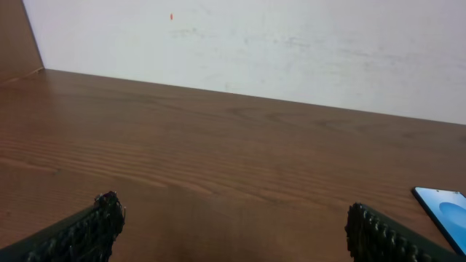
With the gripper as reference, the phone at (442, 202) sits to the right.
Along where the gripper points, the separation between its tips and the phone at (442, 202) is 7 inches.
